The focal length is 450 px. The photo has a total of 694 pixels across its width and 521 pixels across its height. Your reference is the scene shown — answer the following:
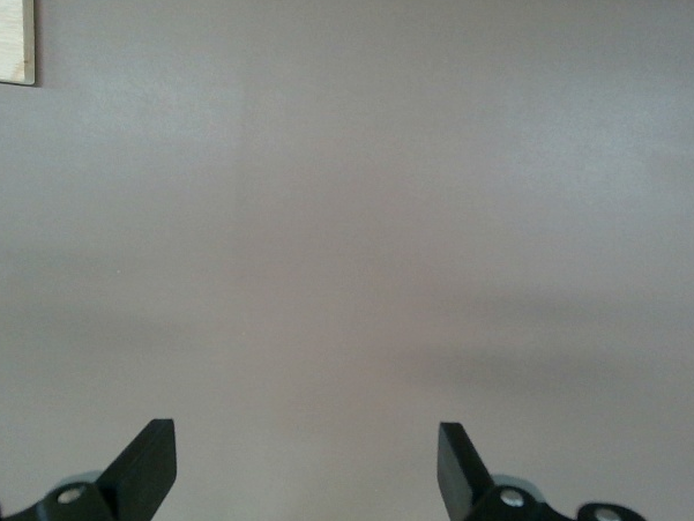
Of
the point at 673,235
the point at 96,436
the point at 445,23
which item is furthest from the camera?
the point at 96,436

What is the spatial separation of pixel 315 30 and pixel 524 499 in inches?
19.56

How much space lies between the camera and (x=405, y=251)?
52.9cm

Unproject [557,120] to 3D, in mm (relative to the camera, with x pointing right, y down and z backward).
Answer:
(235, -156, -502)

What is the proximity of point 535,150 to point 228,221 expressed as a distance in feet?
1.185

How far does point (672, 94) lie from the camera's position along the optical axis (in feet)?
1.631

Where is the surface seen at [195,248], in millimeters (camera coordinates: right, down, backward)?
(-180, -14, -530)

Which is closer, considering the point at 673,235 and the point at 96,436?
the point at 673,235

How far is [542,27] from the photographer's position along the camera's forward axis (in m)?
0.485

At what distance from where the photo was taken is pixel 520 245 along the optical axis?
20.76 inches

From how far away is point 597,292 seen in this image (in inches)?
21.15

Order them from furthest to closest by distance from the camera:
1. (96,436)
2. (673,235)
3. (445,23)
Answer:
(96,436), (673,235), (445,23)

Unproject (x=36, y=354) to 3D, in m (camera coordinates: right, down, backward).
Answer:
(-0.394, 0.119, -0.554)

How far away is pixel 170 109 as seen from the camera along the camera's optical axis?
19.75 inches

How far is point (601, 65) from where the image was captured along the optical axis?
49.2cm

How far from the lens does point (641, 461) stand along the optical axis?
22.68 inches

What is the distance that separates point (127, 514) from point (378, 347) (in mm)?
447

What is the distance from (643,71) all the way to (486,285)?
11.38 inches

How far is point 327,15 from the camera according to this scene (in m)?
0.484

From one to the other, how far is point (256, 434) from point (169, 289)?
0.218 metres

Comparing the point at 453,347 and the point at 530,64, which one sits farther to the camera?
the point at 453,347

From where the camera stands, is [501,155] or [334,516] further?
[334,516]

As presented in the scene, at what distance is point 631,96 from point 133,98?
555mm
